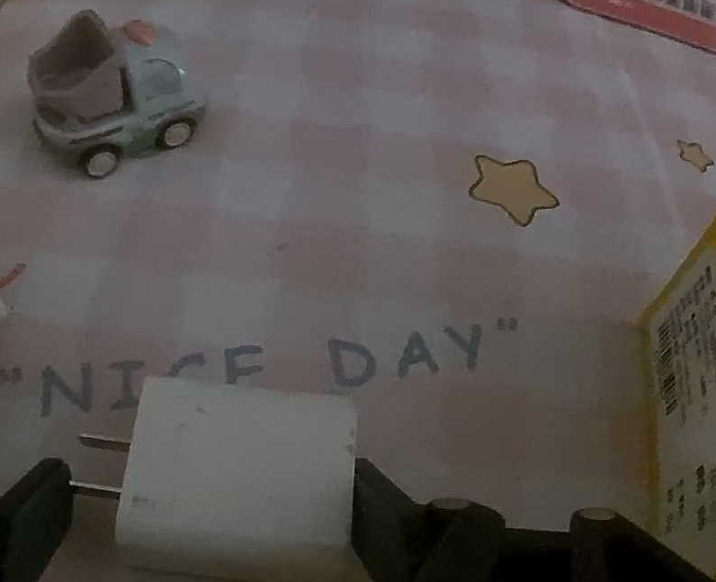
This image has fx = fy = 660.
Guess how far pixel (659,467) is from the lens. (Unit: inches) Tell me briefly.
Pixel (659,467) sits about 7.1 inches away.
Straight-line distance, pixel (634,253) to pixel (139,116) in inches? Tell me briefly.
That's roughly 7.2 inches.
How much more remote from the camera is pixel (257,74) than pixel (276,303) in inches? Tell me briefly.
Pixel (257,74) sits 2.6 inches further back.
If you stretched a string from pixel (257,74) straight to pixel (659,467), how long would it be in inches? Tell me briefly.
It's about 8.2 inches.
distance pixel (598,544) and pixel (144,456)
(Unit: inches) Tell me briefly.
That's roughly 3.3 inches.
